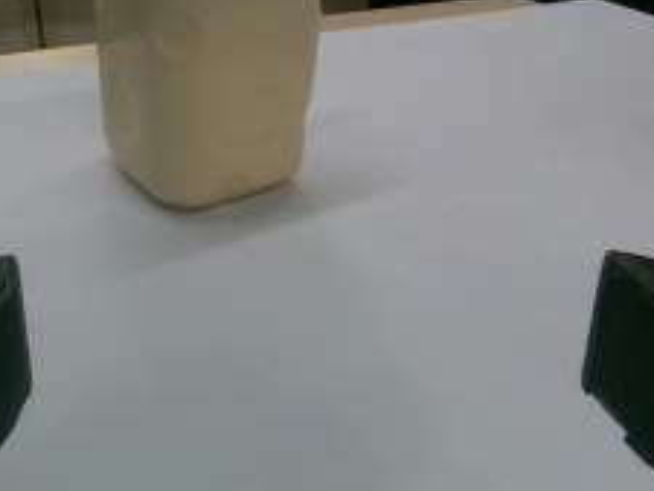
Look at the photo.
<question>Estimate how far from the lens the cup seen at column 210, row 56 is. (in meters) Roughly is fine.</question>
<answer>0.24m.</answer>
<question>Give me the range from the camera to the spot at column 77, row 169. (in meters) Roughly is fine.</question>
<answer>The camera is 0.30m from the spot at column 77, row 169.</answer>
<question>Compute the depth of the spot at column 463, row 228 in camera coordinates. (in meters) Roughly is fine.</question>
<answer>The camera is 0.31m from the spot at column 463, row 228.</answer>
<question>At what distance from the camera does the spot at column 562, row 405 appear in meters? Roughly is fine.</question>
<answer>The spot at column 562, row 405 sits about 0.22m away.</answer>
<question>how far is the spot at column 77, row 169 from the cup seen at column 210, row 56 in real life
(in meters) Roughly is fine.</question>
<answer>0.11m</answer>
